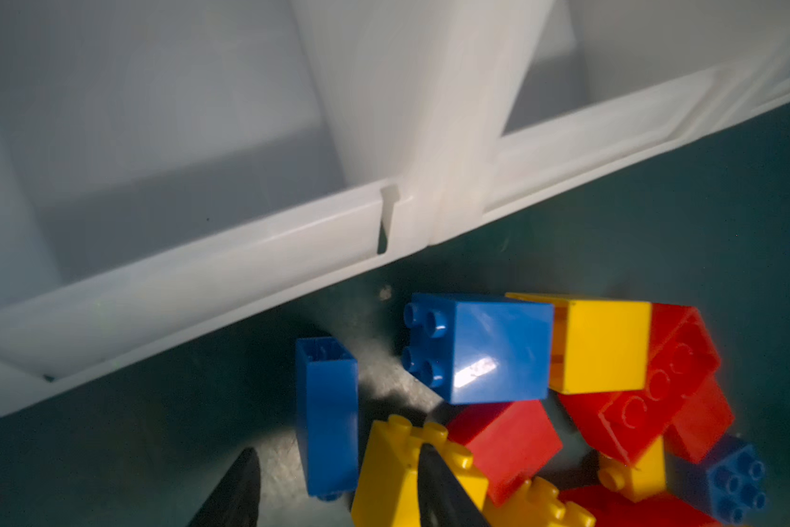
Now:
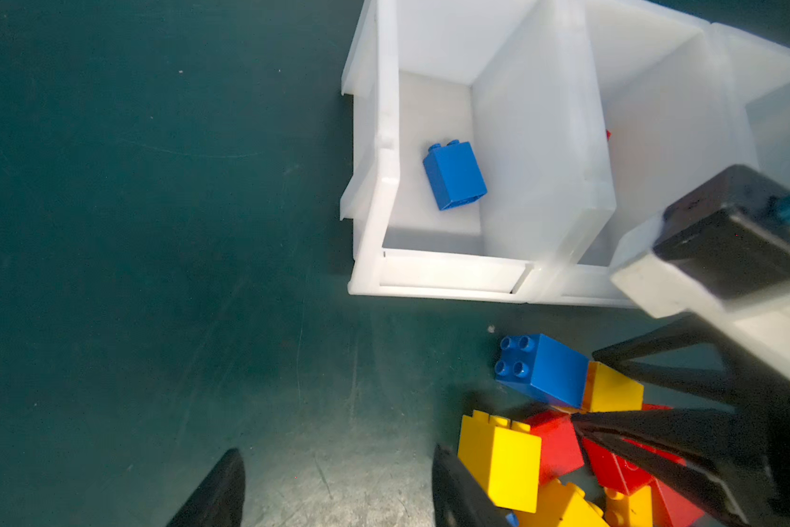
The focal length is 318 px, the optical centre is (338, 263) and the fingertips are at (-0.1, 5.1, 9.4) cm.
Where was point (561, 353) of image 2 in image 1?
[498, 319]
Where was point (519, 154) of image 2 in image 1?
out of view
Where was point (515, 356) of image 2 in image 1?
[423, 347]
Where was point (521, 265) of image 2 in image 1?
[374, 197]
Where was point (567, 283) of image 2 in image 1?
[493, 184]
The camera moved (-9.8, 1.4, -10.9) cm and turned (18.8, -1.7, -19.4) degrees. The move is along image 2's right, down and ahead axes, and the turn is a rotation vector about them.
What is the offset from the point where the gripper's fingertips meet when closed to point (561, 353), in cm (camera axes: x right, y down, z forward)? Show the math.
In image 1: (498, 319)
Lens distortion: small
With the camera's turn undone = (498, 319) rotated by (-18.8, 1.7, 19.4) degrees = (484, 502)
Shift in y = 502 - 353 = 149 px
Pixels from centre = 502 - 263 = 239 px
Depth = (focal length * move down - pixels from centre * move ahead) / shift = (318 * 1.4 - 239 * (-10.9)) / 149 = (445.2 - (-2605.1)) / 149 = 3050.3 / 149 = 20.5 cm
Right of the camera ~ 14.4 cm
Down from the camera ~ 5.4 cm
From the fingertips = (right, down, depth) - fingertips = (14.4, 5.4, 20.5) - (-0.1, 5.1, 9.4) = (14.5, 0.3, 11.1) cm
Between the fingers? no
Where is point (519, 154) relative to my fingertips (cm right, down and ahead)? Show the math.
In image 1: out of view, so can't triangulate
Depth ~ 20.5 cm
Right of the camera ~ 11.7 cm
Down from the camera ~ -6.6 cm
From the fingertips = (right, down, depth) - fingertips = (11.7, -6.6, 20.5) - (-0.1, 5.1, 9.4) = (11.8, -11.7, 11.1) cm
Between the fingers? no
